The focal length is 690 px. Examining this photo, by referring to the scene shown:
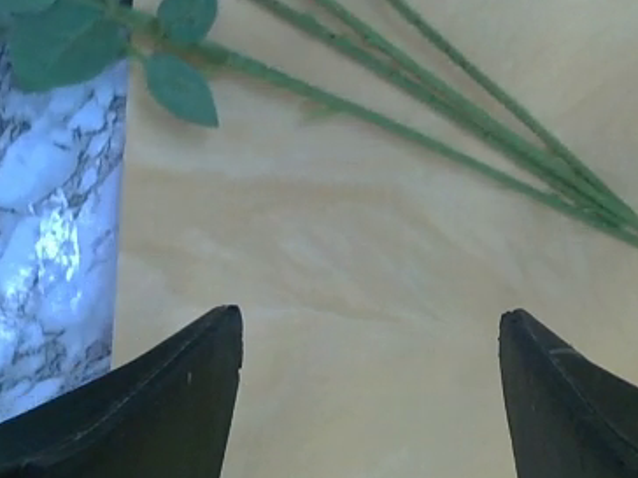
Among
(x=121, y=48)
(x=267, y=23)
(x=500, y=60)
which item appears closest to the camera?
(x=121, y=48)

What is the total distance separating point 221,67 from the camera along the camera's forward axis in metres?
0.273

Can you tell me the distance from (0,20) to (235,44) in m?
0.081

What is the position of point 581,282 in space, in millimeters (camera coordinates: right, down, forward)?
(131, 22, 331)

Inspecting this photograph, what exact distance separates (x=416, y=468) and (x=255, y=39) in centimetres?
21.2

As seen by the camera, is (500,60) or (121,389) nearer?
(121,389)

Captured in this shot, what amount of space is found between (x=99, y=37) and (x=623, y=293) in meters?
0.267

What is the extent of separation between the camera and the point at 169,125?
27.9 cm

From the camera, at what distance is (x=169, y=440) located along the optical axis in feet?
0.343

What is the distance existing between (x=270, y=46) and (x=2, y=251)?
0.433 feet

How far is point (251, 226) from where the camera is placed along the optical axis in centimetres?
29.5

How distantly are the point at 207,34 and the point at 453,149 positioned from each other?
0.376 feet

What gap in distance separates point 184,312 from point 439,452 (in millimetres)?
142

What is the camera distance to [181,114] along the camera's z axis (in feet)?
0.848

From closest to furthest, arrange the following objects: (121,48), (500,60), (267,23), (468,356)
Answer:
(121,48), (267,23), (500,60), (468,356)

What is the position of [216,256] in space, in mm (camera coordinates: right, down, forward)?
(-42, 7, 296)

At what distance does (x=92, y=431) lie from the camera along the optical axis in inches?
3.35

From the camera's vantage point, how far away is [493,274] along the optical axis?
32.1 cm

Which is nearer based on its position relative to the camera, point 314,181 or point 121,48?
point 121,48

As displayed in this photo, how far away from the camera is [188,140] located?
282mm

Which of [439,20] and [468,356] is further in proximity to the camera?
[468,356]

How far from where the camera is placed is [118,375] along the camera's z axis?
4.22 inches

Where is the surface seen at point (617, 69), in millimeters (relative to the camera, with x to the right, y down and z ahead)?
(143, -82, 315)
